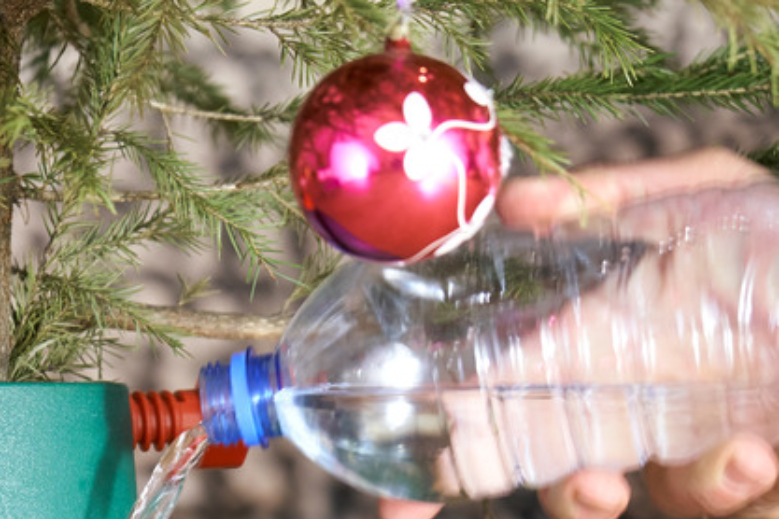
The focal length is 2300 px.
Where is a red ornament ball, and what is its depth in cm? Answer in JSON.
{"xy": [396, 155], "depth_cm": 57.9}
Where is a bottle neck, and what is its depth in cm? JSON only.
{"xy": [241, 400], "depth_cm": 71.5}
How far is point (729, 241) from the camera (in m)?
0.780
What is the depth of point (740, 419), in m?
0.777
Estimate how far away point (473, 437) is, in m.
0.790
